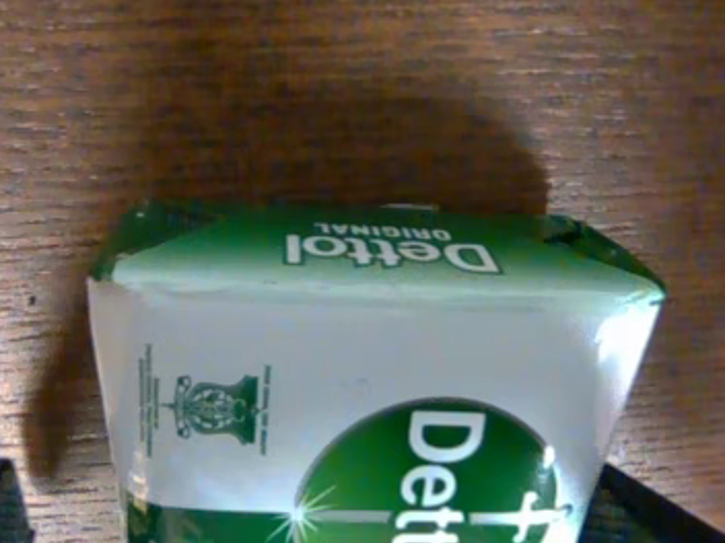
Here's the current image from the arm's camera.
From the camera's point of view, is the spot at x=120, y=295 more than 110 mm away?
no
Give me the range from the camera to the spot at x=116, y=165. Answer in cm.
7.9 cm
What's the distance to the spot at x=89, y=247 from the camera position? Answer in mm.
83 mm
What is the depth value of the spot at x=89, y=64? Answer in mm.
74 mm
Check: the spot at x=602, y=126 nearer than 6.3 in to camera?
yes
